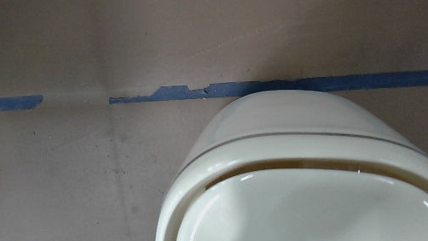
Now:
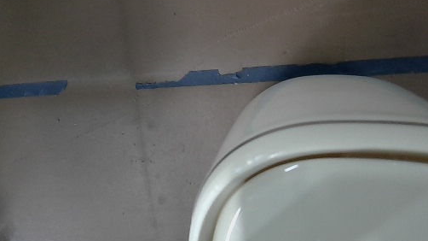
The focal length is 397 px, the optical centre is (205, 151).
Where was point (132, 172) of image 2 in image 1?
[106, 183]
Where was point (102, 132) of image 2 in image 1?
[77, 144]
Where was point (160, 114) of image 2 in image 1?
[133, 128]
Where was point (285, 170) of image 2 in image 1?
[244, 178]
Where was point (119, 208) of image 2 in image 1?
[94, 218]
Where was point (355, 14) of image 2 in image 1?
[311, 36]
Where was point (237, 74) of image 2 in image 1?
[205, 90]
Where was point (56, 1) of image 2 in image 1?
[32, 20]
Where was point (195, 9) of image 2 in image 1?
[165, 29]
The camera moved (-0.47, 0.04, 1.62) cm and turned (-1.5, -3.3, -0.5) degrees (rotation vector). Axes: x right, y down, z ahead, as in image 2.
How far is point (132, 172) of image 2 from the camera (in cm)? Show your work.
Match in image 1: (106, 183)
Lens distortion: small
With the camera's turn undone = (106, 183) rotated by (1.5, 3.3, 0.5) degrees = (130, 171)
Parallax in x = 130 - 132 = -2 px, too small to triangulate
Depth by eye: about 30.3 cm
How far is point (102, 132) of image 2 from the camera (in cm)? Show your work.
Match in image 1: (77, 144)
Lens distortion: small
With the camera's turn undone = (77, 144) rotated by (1.5, 3.3, 0.5) degrees = (102, 133)
Parallax in y = 133 - 132 = 1 px, too small to triangulate
Depth by eye: about 29.5 cm
